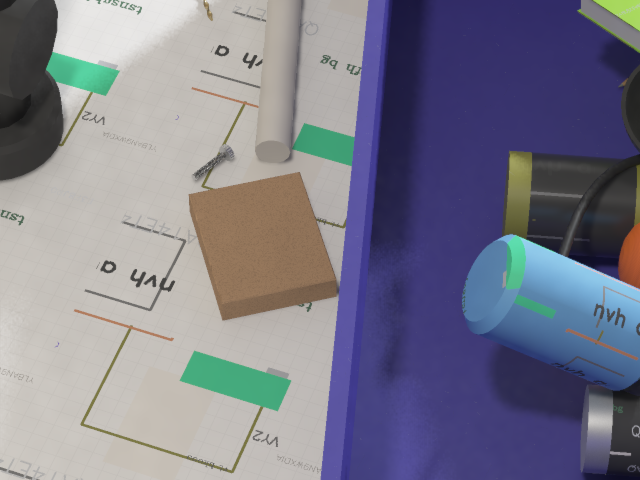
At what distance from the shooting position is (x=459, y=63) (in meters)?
1.733

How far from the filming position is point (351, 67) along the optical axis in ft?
5.686

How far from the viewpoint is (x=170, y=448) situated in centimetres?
152.9

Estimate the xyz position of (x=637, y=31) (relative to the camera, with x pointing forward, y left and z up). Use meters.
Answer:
(1.592, -0.214, 0.140)

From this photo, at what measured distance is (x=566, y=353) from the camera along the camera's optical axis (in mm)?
1438

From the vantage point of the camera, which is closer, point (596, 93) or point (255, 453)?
point (255, 453)

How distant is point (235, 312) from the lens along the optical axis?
1588mm

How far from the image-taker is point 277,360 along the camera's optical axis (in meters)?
1.573

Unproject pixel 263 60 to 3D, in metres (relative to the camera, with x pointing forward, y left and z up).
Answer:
(1.714, 0.041, 0.130)

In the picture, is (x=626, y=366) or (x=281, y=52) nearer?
(x=626, y=366)

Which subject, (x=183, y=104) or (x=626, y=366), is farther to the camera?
(x=183, y=104)

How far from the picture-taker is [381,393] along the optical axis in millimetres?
1554

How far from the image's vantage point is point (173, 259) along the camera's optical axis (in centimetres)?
162.3

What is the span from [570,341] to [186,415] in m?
0.270

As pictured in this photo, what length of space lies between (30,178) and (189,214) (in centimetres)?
11.7

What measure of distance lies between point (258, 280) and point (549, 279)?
245mm

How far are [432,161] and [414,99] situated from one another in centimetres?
5.9
